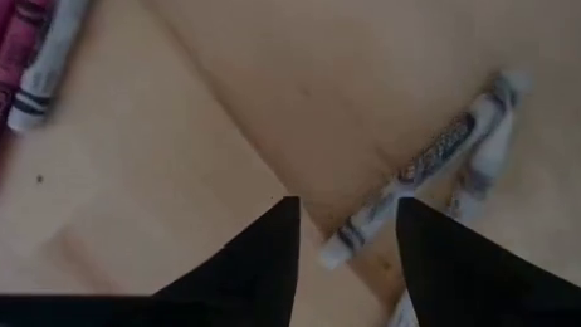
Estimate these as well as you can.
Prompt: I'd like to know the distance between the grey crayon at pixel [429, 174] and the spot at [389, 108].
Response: 2.3 cm

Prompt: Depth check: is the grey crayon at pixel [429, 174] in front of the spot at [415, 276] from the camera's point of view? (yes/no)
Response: no

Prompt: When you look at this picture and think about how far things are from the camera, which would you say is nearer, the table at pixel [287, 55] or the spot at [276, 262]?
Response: the spot at [276, 262]

